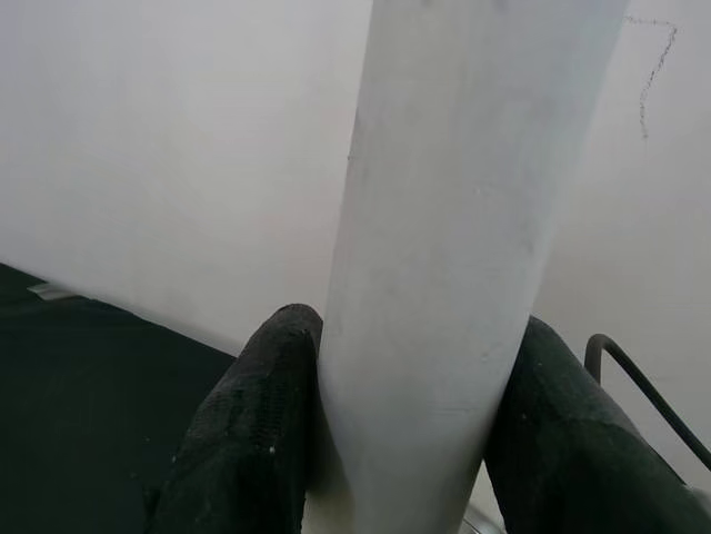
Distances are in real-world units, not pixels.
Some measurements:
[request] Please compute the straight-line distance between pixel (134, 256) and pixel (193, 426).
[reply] 52 centimetres
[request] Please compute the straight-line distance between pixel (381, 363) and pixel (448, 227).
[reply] 2 centimetres
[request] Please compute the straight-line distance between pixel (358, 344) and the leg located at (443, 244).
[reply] 2 centimetres
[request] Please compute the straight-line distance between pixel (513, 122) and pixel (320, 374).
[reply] 5 centimetres
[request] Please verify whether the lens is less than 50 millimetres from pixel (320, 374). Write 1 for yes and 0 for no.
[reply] 0
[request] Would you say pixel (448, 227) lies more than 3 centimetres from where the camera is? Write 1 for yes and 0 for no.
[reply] 1
